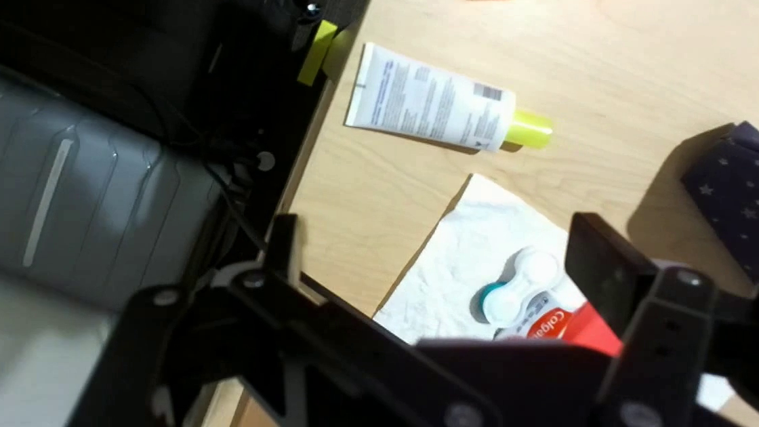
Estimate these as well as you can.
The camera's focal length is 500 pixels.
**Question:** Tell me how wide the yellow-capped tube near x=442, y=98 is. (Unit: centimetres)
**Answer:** 4.4 centimeters

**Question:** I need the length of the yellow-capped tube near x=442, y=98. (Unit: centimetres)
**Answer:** 12.7 centimeters

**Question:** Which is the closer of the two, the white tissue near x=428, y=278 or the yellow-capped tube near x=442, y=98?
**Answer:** the yellow-capped tube

